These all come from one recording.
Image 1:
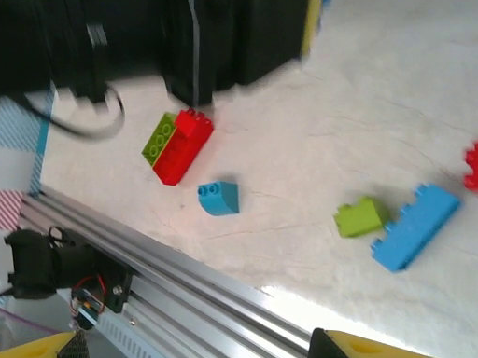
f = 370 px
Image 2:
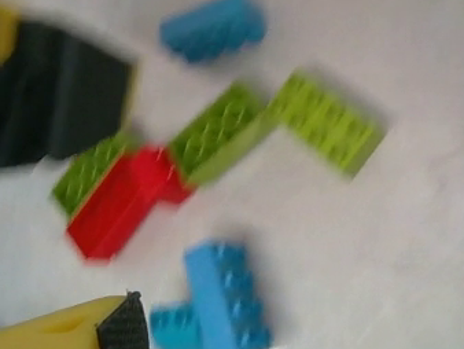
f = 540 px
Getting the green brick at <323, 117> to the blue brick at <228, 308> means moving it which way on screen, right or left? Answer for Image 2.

left

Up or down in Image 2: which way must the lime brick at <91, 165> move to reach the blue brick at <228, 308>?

down

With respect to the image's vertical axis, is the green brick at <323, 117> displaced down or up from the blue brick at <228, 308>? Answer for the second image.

up

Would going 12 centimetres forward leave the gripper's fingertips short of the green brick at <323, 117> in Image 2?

Yes.

